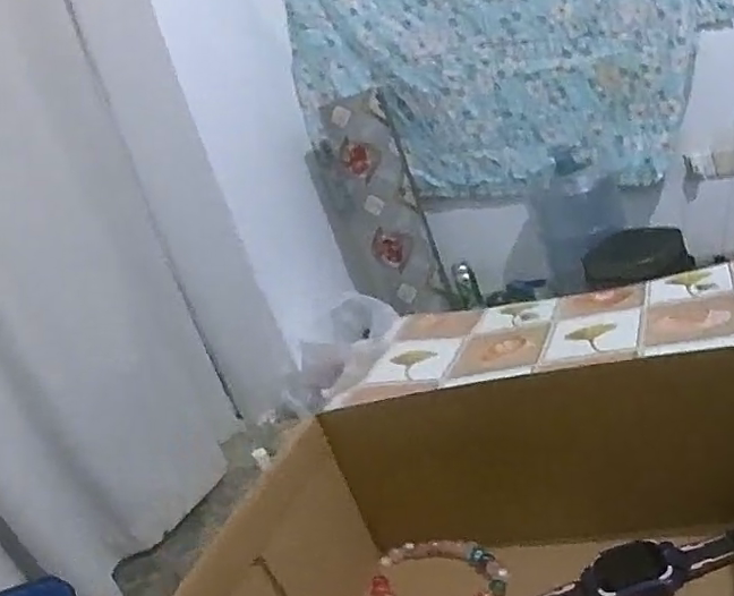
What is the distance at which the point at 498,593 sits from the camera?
0.363 meters

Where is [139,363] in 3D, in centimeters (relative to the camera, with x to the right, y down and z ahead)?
(-59.0, 14.4, 174.1)

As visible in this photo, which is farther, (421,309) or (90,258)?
(421,309)

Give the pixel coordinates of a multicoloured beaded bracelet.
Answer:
(441, 584)

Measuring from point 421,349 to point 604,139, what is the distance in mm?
1443

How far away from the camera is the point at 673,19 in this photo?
175.7 centimetres

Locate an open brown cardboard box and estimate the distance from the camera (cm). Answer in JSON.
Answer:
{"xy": [574, 436], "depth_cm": 36.3}

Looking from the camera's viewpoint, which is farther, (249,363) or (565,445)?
(249,363)

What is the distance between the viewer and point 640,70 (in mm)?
1851

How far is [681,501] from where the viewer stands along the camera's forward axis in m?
0.349

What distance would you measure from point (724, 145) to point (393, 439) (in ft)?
6.001

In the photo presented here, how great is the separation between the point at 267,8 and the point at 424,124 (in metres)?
0.654

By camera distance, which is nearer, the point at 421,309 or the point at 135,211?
the point at 135,211

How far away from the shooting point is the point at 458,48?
2024 mm

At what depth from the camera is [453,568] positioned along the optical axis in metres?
0.404

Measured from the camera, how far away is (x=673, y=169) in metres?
1.922

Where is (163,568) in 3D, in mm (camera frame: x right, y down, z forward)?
(-498, 602, 1507)

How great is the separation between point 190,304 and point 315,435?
5.357 ft

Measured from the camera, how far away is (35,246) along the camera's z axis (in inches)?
60.66
